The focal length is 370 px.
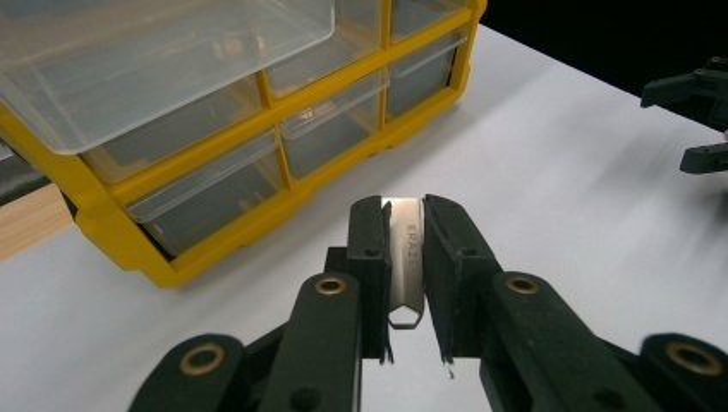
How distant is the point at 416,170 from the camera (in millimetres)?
402

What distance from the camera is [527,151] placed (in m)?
0.423

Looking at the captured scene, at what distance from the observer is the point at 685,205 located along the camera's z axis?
14.91 inches

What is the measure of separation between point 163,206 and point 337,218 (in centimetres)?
15.7

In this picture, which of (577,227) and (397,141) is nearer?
(577,227)

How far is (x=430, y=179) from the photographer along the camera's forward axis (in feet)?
1.299

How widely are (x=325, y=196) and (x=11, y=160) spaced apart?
132.1 cm

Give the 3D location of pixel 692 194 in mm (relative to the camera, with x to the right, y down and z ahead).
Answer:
(343, -12, 387)

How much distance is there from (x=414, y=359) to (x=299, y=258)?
131mm

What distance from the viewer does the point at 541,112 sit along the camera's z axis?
0.466m

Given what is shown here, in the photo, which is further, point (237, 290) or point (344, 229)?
point (344, 229)

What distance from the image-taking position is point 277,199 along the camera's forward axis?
0.344m

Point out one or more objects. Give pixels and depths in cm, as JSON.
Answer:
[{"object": "thin silvery metal strip", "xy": [406, 258], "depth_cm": 9.5}, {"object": "white table", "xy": [550, 172], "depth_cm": 40.4}, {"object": "yellow drawer cabinet", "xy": [138, 249], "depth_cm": 25.7}]

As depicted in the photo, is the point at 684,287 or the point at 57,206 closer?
the point at 684,287

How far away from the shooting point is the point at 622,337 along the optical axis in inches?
11.73

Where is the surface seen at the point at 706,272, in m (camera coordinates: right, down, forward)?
(0.308, 0.060, 0.334)

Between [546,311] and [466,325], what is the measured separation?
19 millimetres

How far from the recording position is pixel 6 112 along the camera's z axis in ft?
0.537
